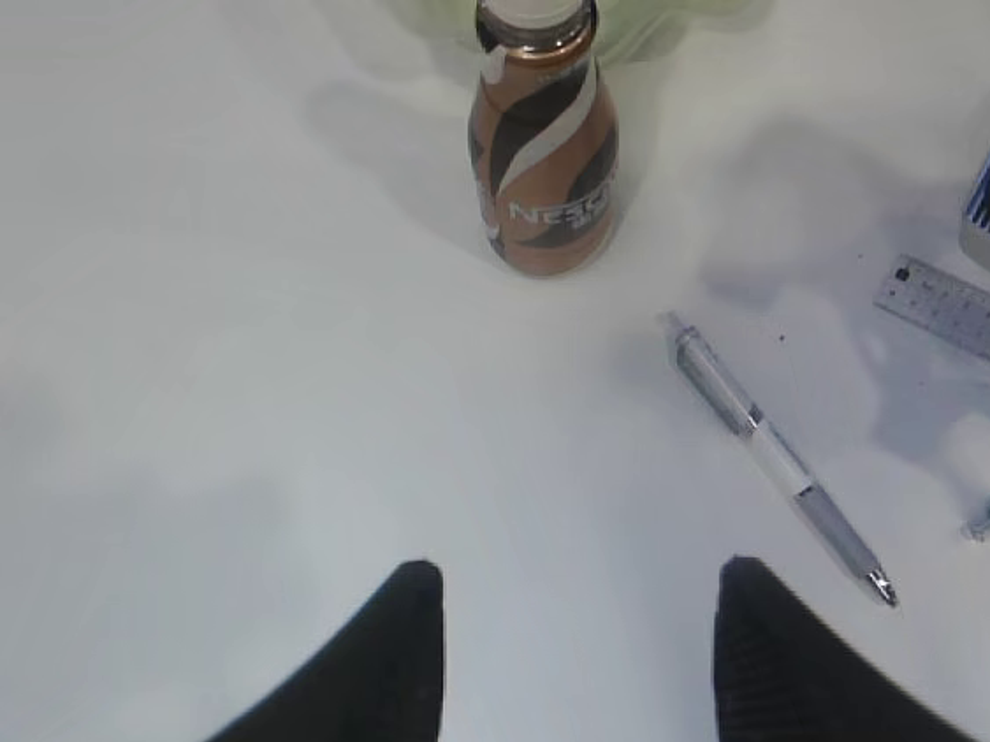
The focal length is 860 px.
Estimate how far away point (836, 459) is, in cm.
36.3
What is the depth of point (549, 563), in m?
0.351
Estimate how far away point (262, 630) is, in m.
0.345
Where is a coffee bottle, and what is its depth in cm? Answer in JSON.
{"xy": [544, 150], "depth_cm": 29.7}
